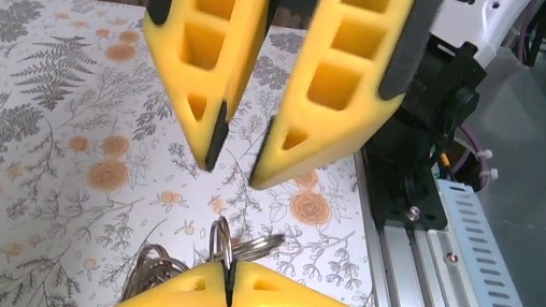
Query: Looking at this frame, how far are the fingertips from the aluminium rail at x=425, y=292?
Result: 335 mm
